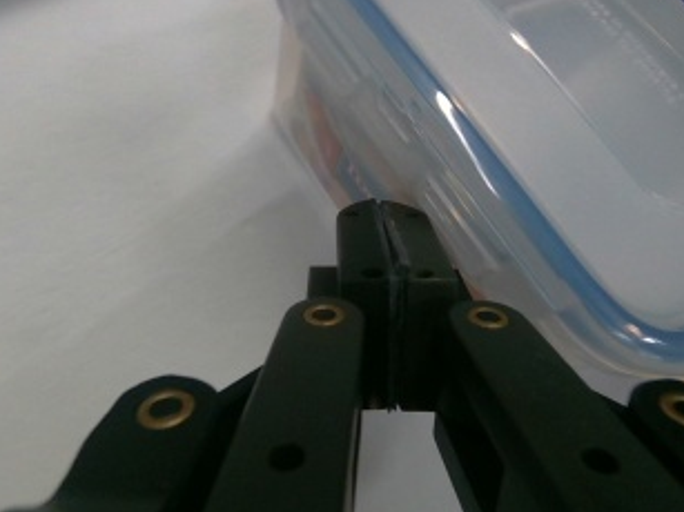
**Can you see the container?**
Yep

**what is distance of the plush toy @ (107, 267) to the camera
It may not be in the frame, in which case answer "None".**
None

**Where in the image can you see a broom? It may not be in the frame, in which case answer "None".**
None

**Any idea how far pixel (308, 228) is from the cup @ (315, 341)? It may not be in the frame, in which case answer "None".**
None

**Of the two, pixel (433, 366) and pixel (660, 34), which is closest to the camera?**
Pixel (433, 366)

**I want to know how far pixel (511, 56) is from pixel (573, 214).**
72 mm

